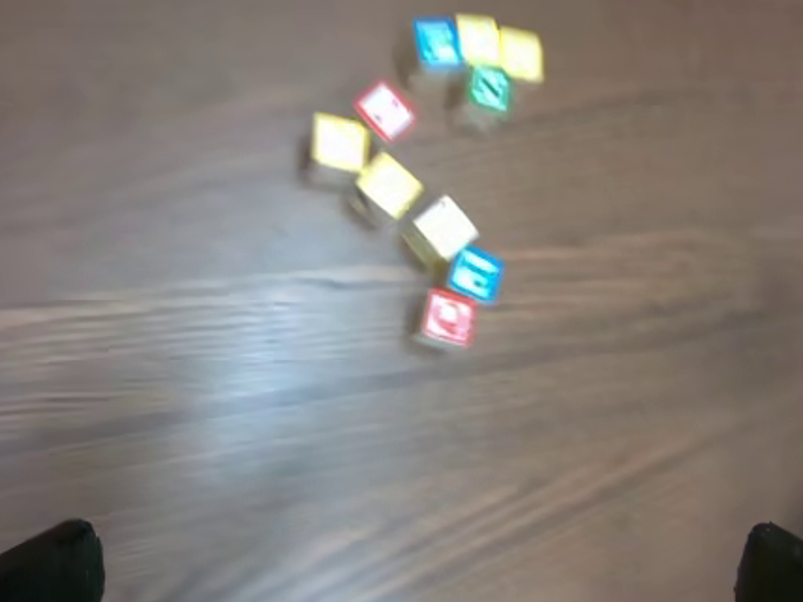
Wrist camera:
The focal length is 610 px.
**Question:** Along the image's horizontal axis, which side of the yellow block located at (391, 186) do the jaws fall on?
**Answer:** right

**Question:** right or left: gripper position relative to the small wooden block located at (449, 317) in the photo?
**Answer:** left

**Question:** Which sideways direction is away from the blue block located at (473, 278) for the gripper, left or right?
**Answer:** left

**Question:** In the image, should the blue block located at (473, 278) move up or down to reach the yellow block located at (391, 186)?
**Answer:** up

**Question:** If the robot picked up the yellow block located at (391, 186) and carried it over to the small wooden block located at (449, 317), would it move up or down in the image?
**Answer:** down

